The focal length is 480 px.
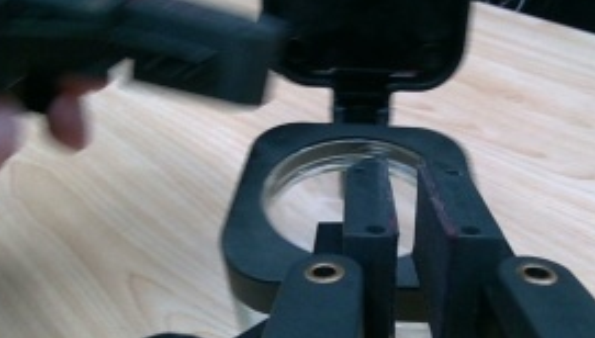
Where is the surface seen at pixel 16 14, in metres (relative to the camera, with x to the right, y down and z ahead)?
(-0.062, -0.034, 0.116)

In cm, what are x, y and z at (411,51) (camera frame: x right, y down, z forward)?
(4.1, -4.2, 16.9)

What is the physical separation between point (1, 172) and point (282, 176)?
0.216 meters

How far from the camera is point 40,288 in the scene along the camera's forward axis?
0.743 ft

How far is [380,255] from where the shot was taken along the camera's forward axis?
7.4cm

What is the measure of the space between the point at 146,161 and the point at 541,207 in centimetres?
23.1

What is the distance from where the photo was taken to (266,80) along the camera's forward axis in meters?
0.143

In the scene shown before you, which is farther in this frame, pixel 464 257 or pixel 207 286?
pixel 207 286

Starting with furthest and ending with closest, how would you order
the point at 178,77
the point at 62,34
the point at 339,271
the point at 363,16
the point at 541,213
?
the point at 541,213 → the point at 363,16 → the point at 178,77 → the point at 62,34 → the point at 339,271

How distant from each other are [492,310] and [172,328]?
0.547 ft

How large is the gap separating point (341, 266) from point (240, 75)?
0.087 metres

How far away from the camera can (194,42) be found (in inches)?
5.35

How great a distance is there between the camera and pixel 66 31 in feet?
0.395

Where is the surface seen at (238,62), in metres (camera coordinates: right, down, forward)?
(-0.016, -0.030, 0.139)

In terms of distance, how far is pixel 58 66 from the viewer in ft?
0.407

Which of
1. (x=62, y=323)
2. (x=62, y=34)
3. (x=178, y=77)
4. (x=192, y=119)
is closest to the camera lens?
(x=62, y=34)

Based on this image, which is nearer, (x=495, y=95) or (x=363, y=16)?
(x=363, y=16)

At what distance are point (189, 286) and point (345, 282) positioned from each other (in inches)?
6.74

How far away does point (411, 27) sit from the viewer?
0.542 ft

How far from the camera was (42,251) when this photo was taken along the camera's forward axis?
245 millimetres

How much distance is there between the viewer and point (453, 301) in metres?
0.071

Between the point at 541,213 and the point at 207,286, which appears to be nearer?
the point at 207,286
